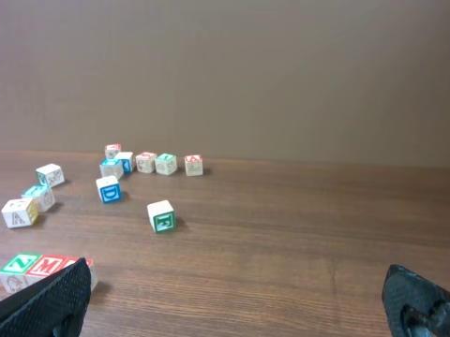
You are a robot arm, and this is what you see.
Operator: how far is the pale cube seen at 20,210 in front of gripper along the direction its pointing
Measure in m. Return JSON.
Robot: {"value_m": 0.280}
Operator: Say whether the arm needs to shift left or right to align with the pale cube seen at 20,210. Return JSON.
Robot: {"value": "left"}
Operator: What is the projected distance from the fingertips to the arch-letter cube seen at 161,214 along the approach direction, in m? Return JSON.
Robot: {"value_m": 0.272}
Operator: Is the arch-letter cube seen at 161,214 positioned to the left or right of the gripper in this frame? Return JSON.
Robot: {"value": "left"}
